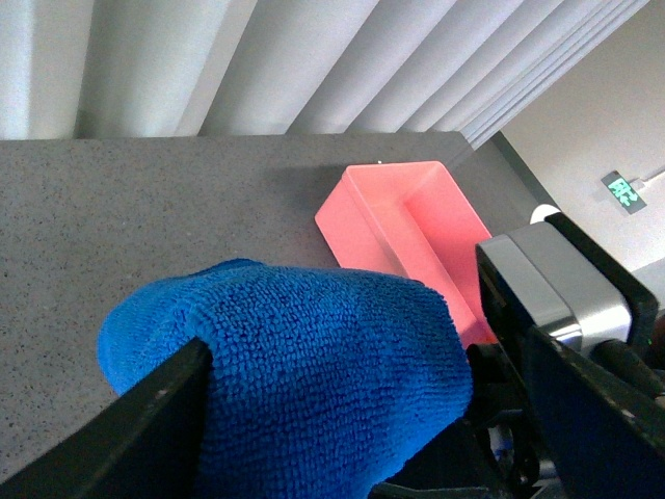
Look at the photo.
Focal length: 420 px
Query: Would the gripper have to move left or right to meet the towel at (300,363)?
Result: left
